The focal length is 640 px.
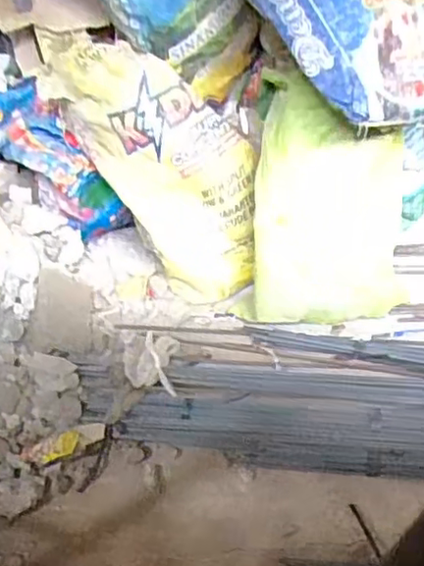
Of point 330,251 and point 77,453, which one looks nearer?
point 77,453

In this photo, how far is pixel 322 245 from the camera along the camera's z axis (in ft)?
4.987

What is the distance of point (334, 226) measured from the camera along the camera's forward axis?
1518 mm

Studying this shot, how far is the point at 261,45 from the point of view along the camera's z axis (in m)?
1.597

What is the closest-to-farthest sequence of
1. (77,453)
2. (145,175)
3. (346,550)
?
(346,550) < (77,453) < (145,175)

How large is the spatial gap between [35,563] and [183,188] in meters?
0.864

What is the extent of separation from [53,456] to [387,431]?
72.3cm

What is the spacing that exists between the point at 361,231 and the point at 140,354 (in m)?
0.604

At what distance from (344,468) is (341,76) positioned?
29.76 inches

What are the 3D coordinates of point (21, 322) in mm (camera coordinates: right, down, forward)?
(-434, 99, 1506)

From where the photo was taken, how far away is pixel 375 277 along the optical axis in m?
1.613

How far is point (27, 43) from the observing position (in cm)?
155.9

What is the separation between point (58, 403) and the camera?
1405 mm

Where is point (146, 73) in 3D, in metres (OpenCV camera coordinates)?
(-0.126, -0.405, 1.408)

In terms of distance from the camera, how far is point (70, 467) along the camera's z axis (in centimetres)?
134.6

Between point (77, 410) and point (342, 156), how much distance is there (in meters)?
0.799

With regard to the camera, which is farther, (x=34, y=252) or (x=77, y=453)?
(x=34, y=252)

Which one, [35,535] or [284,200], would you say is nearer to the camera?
[35,535]

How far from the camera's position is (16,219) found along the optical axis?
1614mm

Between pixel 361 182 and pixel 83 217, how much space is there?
0.651 metres

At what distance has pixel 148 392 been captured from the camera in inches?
56.18

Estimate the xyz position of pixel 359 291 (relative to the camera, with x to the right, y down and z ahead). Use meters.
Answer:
(0.362, 0.027, 1.561)

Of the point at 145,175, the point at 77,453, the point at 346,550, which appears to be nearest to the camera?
the point at 346,550
